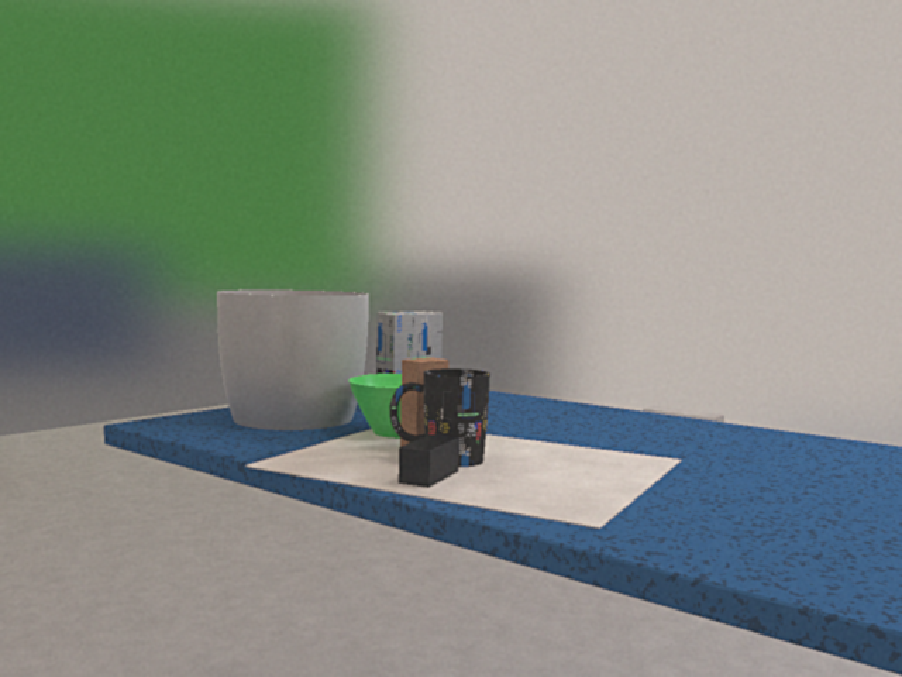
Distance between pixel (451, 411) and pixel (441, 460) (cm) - 7.3 cm
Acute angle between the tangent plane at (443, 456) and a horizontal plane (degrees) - 90°
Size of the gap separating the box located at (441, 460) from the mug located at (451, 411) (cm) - 1.1 cm
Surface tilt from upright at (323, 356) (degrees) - 5°
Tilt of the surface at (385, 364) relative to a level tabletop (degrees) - 90°
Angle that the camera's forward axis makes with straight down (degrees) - 85°
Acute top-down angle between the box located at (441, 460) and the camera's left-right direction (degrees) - 66°
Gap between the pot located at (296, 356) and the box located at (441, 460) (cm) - 25.6 cm
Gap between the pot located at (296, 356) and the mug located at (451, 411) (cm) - 18.8 cm
